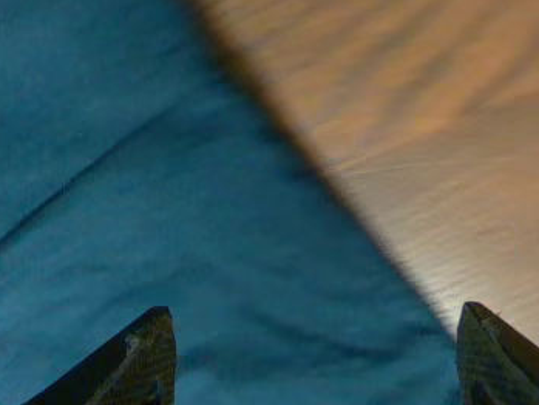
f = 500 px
Operator: Left or right of the claw is the navy cloth near (x=67, y=187)?
A) left
B) right
Robot: A
Operator: remaining TCP advance to the navy cloth near (x=67, y=187)?
A) 27.5 cm
B) 13.5 cm
Robot: B
